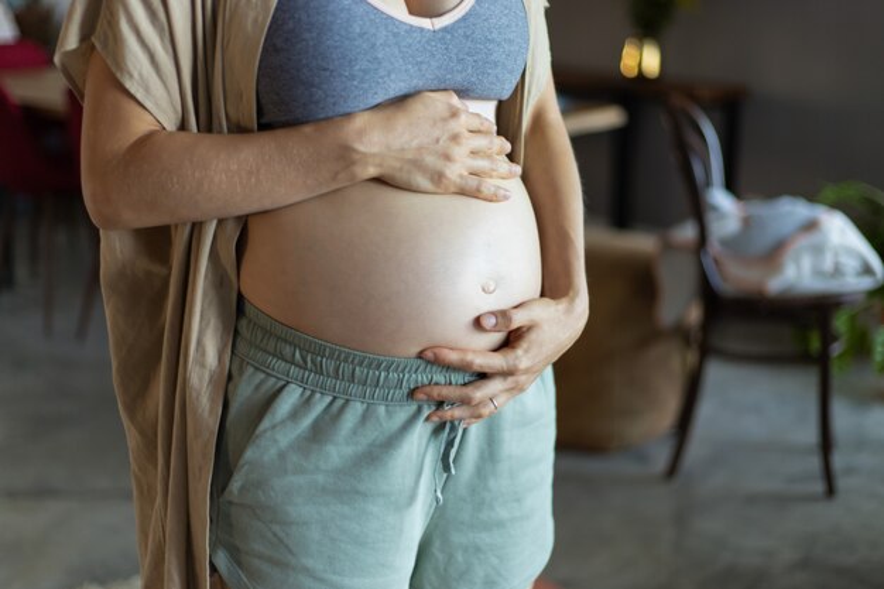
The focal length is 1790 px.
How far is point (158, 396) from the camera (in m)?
1.920
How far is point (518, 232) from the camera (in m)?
1.932
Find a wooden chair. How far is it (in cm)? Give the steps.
Position in the image: (733, 304)
Edges: (674, 95), (829, 496)
Size in pixels = √((829 - 674)² + (496 - 95)²) = 430 px
True size ≈ 86.0 cm
Depth = focal length × true size / size in pixels = 1790 × 86.0 / 430 = 358.0 cm
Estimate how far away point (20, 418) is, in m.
4.048
